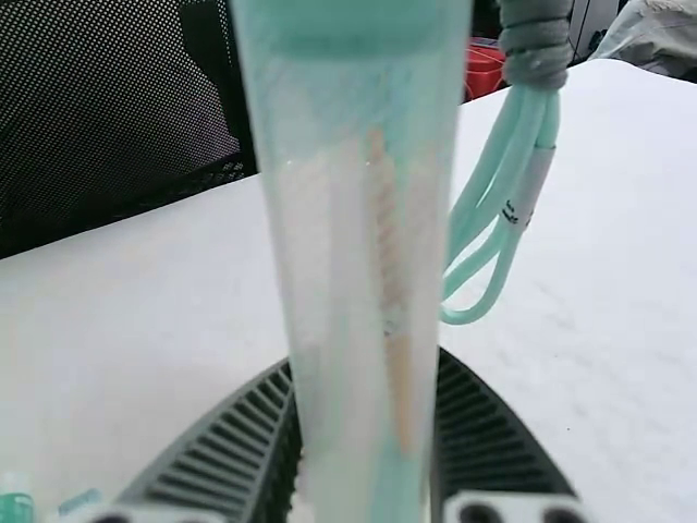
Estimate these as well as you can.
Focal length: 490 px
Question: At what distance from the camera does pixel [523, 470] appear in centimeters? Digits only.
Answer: 8.6

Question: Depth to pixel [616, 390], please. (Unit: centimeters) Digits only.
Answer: 24.9

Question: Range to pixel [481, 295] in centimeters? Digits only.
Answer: 30.9

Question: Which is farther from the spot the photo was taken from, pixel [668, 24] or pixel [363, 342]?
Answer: pixel [668, 24]

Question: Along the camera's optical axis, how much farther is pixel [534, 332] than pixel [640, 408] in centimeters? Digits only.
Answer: 4.4

